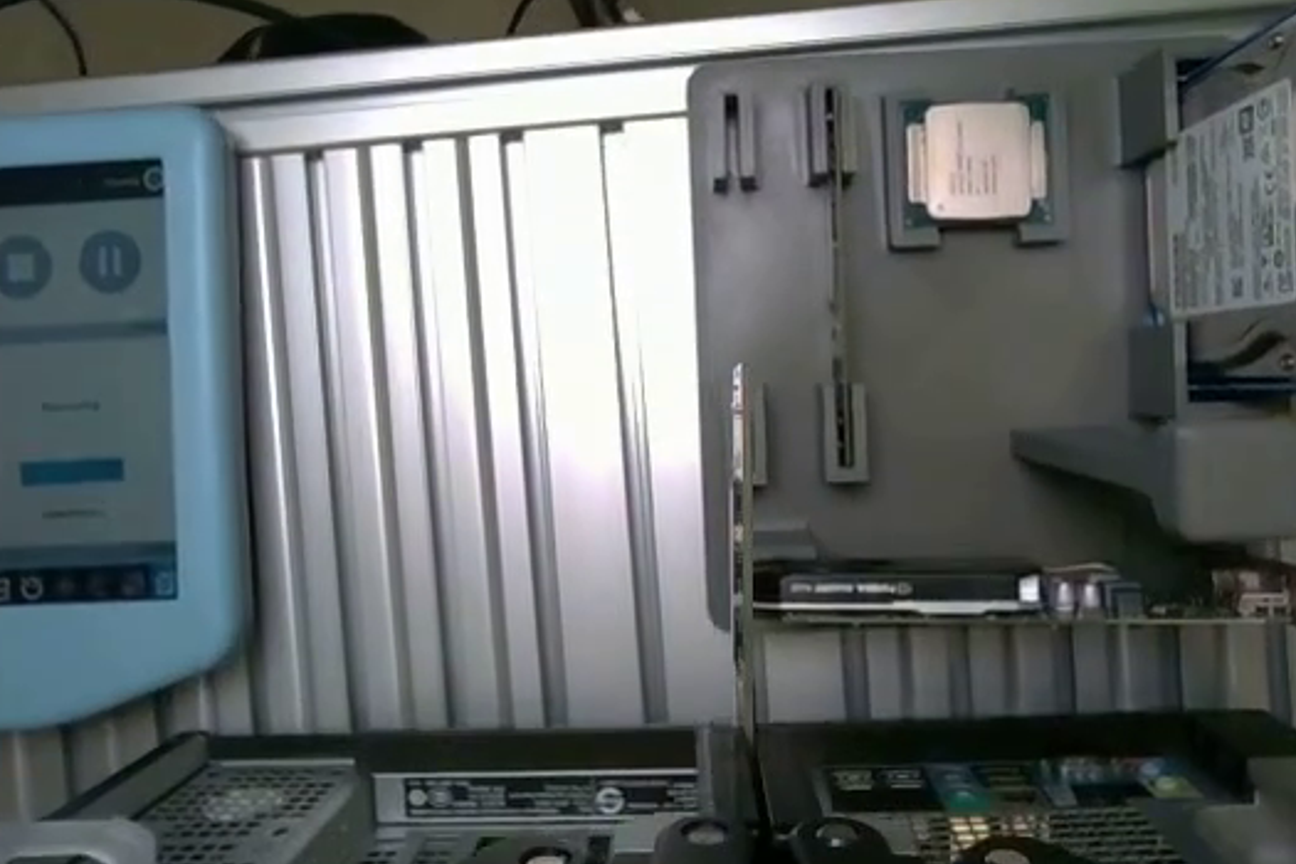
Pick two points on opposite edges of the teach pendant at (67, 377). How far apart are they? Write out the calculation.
Physical size ≈ 22.1 cm
Edges: (67, 119), (67, 719)
Apparent size = 719 - 119 = 600 px
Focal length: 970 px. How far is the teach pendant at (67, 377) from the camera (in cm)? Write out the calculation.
Distance from the camera = focal length × physical size / apparent size = 970 × 22.1 / 600 = 35.7 cm
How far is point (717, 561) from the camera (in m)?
0.37
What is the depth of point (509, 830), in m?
0.36
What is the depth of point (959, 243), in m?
0.36
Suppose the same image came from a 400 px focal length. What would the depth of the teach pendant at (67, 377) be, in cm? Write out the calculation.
Distance from the camera = focal length × physical size / apparent size = 400 × 22.1 / 600 = 14.7 cm
